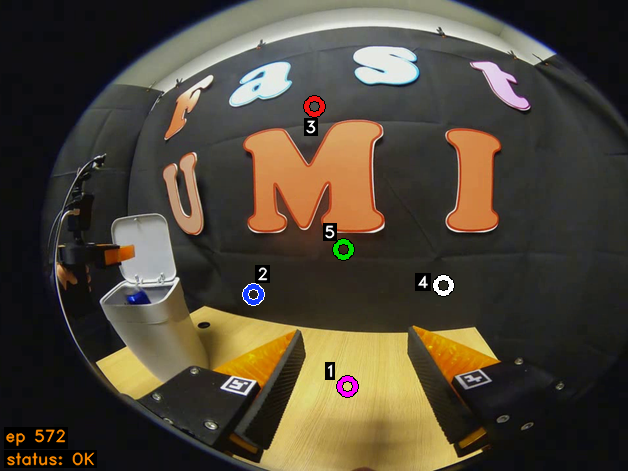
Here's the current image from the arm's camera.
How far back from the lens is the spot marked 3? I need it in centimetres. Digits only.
46.6

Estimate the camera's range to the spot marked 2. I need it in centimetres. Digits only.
66.7

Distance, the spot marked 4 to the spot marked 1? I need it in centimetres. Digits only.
40.0

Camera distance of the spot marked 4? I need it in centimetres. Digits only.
48.6

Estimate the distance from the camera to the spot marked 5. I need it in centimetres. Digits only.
52.8

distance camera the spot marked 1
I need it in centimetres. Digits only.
37.7

